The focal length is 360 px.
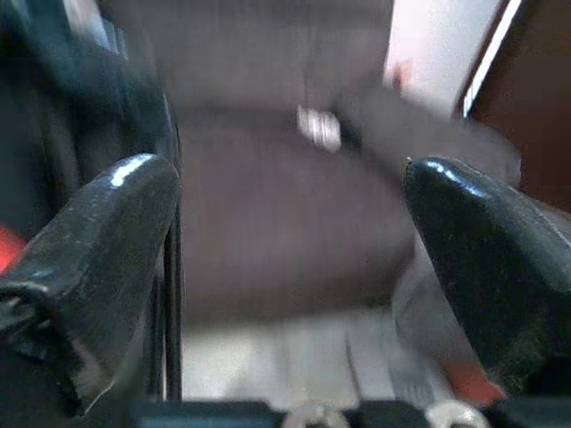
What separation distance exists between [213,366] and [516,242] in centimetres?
87.1

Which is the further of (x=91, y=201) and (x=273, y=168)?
(x=273, y=168)

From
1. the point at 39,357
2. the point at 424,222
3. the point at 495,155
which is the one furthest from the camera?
the point at 495,155

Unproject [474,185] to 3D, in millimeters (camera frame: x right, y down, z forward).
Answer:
(39, -5, 76)

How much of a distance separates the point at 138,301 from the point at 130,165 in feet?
0.101

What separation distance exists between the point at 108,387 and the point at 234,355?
0.849m

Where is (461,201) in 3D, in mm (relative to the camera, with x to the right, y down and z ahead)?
(38, -2, 78)

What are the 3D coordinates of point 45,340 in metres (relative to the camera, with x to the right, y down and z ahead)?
(-0.038, 0.021, 0.057)

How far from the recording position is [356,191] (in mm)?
823

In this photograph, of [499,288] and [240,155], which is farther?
[240,155]

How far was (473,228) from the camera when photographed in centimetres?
7.5

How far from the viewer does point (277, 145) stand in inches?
34.44

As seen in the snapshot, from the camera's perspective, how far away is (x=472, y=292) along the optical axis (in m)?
0.076

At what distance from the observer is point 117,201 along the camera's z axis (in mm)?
71

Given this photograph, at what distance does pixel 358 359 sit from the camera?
0.867m

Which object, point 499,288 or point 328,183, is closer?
point 499,288

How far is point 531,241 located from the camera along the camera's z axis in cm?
6.2

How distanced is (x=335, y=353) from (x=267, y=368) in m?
0.177

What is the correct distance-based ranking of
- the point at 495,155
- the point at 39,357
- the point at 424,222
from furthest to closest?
the point at 495,155 > the point at 424,222 > the point at 39,357

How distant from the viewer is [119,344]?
0.236ft

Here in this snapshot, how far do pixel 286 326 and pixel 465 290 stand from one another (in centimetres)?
87.8

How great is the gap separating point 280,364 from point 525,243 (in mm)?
883

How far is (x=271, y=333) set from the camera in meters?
0.914
